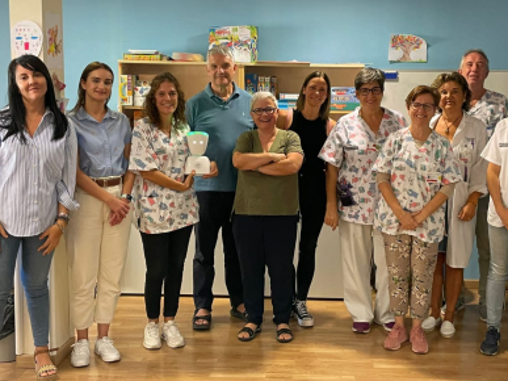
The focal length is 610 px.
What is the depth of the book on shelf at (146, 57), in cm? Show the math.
Endpoints: (122, 56), (169, 57)
Physical size ≈ 35.9 cm
Apparent size = sqrt((169 - 122)^2 + (57 - 56)^2) = 47 px
Depth = focal length * physical size / apparent size = 610 * 35.9 / 47 = 465.9 cm
